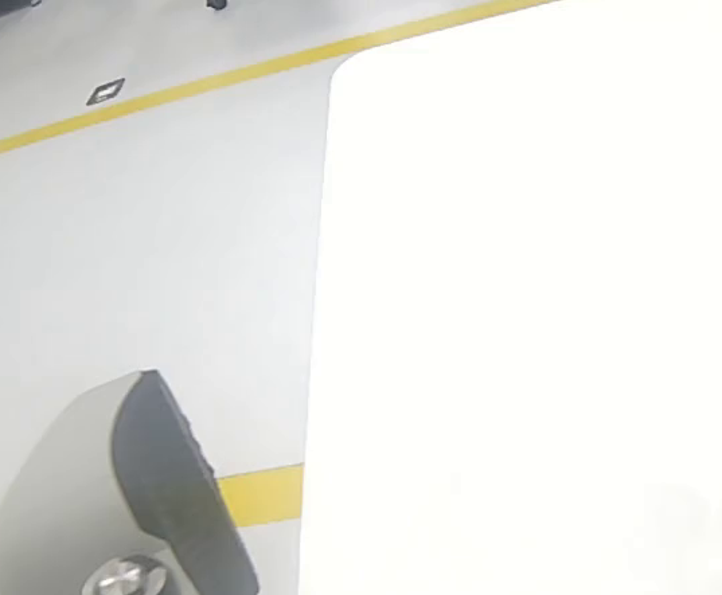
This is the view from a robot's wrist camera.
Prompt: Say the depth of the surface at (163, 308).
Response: Looks like 1.590 metres.

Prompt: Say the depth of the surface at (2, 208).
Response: Looks like 2.240 metres.

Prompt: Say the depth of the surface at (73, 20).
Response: Looks like 3.215 metres.

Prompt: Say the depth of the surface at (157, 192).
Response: Looks like 1.942 metres.

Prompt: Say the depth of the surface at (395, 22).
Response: Looks like 2.172 metres.

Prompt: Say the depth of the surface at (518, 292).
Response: Looks like 0.306 metres.

